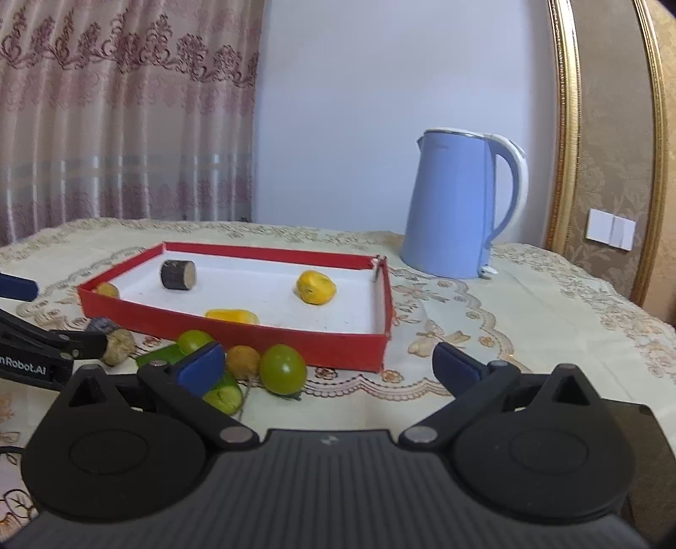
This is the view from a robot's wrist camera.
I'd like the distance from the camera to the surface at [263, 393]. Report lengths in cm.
21.2 cm.
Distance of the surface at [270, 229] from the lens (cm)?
66.8 cm.
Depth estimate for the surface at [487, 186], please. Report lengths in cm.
43.4 cm.
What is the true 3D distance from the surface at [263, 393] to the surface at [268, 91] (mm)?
1422 mm.
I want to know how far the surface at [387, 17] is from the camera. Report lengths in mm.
964 mm.
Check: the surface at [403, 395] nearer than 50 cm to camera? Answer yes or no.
Yes.
